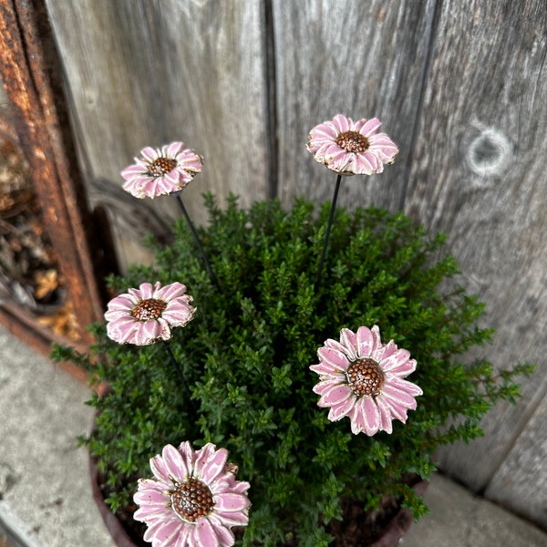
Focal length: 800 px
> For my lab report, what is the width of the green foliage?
10.2 in
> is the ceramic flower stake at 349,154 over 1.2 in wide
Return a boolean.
true
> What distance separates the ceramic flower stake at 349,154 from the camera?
17.7 in
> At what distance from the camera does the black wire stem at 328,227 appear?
18.9 in
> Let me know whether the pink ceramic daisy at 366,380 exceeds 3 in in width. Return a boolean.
false
